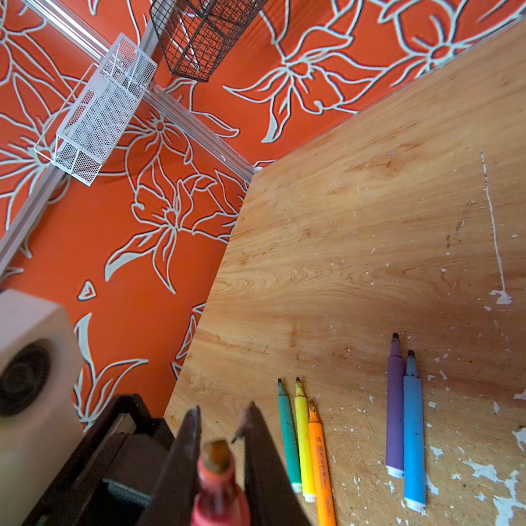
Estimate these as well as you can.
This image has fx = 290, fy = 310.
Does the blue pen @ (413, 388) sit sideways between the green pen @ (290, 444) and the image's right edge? yes
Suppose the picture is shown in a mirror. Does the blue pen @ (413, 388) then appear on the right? no
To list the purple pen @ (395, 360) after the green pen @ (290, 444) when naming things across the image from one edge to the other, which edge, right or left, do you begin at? left
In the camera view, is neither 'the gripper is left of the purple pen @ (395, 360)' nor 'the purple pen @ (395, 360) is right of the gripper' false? yes
